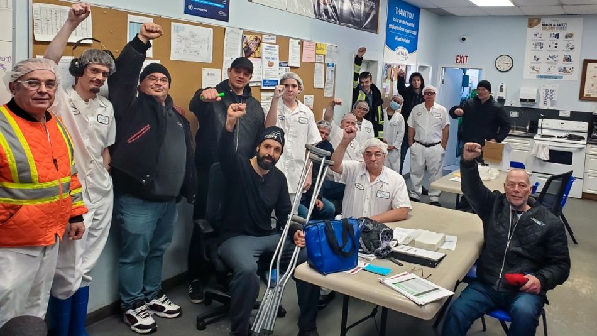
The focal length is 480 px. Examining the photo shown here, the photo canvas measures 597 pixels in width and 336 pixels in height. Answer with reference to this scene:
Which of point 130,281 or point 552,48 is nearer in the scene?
point 130,281

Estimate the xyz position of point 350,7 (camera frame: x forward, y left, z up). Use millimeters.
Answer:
(5688, -622, 1906)

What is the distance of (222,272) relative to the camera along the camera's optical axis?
2.97m

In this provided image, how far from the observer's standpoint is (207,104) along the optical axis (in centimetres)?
342

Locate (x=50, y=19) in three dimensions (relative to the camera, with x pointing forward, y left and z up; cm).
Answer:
(258, 133, 80)

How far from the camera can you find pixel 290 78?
4023 mm

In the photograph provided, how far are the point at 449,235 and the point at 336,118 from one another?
9.93ft

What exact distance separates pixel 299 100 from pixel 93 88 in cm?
260

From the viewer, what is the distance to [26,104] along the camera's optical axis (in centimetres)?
207

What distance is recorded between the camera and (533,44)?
26.7 feet

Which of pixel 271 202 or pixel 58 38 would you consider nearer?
pixel 58 38

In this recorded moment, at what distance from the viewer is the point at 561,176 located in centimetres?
409

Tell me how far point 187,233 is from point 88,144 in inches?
50.9

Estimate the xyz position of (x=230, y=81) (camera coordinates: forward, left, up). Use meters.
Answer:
(3.54, 0.50, 0.64)

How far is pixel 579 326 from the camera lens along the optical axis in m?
3.38

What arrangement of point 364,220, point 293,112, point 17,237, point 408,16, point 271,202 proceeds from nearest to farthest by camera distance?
point 17,237
point 364,220
point 271,202
point 293,112
point 408,16

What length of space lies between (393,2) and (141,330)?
221 inches

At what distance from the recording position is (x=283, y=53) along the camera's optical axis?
4492 mm

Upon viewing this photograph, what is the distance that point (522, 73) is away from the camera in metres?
8.23

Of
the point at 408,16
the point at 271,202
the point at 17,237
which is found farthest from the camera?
the point at 408,16

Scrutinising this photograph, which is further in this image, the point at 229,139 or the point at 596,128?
the point at 596,128

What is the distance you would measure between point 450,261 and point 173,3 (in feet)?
8.08

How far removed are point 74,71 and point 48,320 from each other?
140 centimetres
